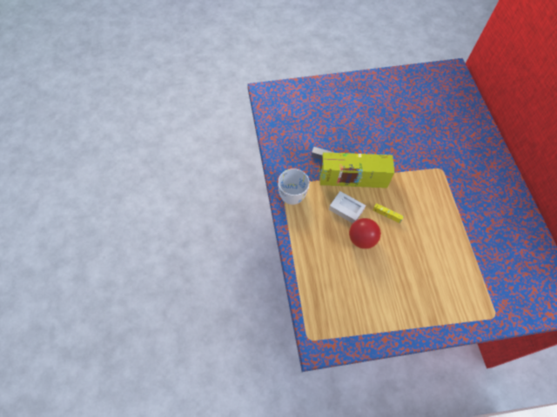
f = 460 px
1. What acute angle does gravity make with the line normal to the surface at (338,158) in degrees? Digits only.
0
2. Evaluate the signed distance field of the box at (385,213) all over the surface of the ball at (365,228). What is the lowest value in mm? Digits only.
52
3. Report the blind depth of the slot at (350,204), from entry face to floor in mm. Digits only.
7
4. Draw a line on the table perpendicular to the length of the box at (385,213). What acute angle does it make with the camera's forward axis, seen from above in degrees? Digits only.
29
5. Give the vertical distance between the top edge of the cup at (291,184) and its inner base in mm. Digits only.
59
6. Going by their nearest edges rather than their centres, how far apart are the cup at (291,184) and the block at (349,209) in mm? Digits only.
65
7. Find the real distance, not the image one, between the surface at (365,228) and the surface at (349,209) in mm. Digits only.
95
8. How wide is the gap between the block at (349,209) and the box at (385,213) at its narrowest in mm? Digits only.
21
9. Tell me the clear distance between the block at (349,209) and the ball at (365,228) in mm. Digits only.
10
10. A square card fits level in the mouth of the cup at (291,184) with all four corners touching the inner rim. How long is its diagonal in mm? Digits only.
74
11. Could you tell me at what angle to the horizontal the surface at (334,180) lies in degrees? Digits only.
90
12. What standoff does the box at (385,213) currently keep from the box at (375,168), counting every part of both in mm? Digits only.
57
